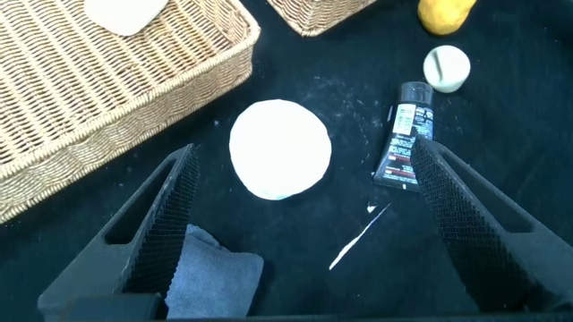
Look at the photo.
| the white roll seen at 279,142_width | 10 centimetres |
| the black tube seen at 413,115 ↔ the white roll seen at 279,142 distance | 17 centimetres |
| the cloth seen at 218,273 depth from viewpoint | 23 centimetres |
